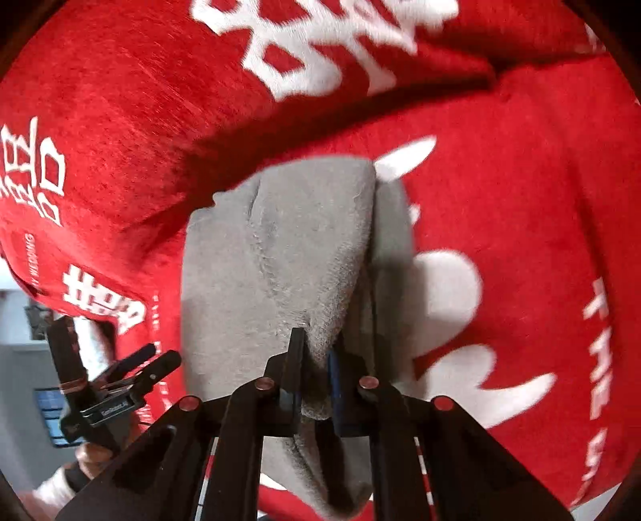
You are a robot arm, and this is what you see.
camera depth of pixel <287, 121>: 6.8 inches
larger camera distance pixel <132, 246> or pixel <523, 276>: pixel <132, 246>
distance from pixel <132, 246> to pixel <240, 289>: 11.1 inches
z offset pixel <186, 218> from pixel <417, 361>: 7.0 inches
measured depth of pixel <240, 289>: 7.4 inches
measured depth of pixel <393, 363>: 5.3 inches
